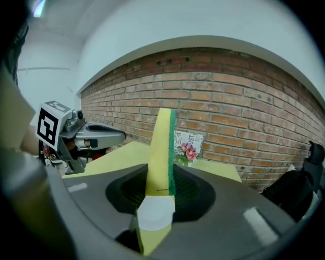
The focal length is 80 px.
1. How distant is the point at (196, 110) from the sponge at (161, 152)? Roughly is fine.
15 inches
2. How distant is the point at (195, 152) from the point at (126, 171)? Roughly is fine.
13 inches
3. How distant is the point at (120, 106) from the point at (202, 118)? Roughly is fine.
27 inches
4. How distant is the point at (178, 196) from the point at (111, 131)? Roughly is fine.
7 inches
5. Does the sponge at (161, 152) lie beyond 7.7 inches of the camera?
no
